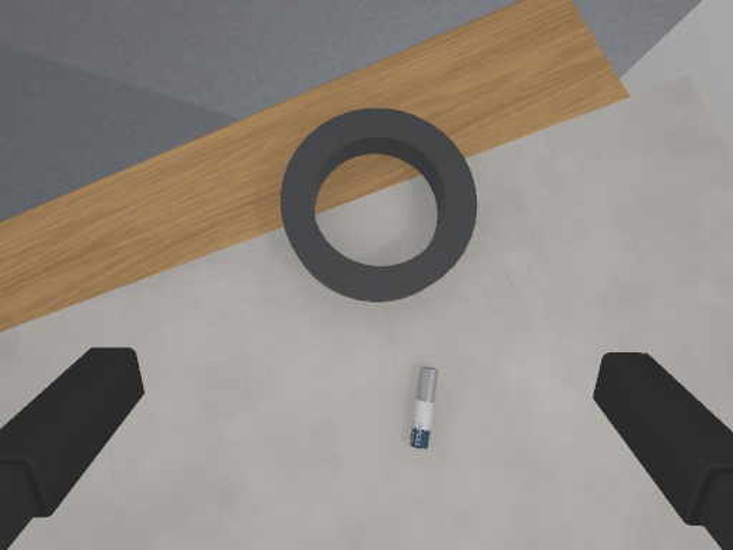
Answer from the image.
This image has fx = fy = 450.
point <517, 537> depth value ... 25.2 centimeters
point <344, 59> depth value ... 128.5 centimeters
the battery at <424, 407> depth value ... 25.0 centimeters
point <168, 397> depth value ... 25.3 centimeters
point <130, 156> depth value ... 121.0 centimeters
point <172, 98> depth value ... 124.1 centimeters
